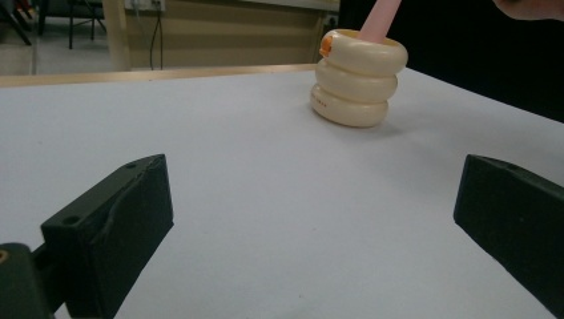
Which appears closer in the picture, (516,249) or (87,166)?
(516,249)

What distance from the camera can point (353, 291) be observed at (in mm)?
169

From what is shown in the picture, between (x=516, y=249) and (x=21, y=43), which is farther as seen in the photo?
(x=21, y=43)

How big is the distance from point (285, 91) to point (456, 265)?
1.037 feet

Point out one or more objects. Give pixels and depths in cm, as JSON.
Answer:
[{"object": "holder", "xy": [358, 79], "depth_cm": 32.5}, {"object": "pink handle", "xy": [379, 19], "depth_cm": 32.0}]

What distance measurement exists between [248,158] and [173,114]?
0.113m

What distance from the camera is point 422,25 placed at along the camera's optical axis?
79.5 cm

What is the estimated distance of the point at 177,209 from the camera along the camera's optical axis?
0.663ft

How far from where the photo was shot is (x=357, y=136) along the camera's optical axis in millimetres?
344

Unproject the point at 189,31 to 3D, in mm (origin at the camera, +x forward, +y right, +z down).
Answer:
(1446, -466, -647)

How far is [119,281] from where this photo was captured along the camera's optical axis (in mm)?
64

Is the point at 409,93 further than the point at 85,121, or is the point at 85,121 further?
the point at 409,93

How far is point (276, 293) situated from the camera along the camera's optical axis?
161 millimetres

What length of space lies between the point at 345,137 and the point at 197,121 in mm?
167

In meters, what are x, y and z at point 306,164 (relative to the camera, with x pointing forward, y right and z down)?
(0.276, 0.023, 0.004)

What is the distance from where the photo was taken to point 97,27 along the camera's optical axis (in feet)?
10.062

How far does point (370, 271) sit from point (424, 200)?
0.109 meters

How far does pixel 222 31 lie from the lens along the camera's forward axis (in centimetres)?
151.9
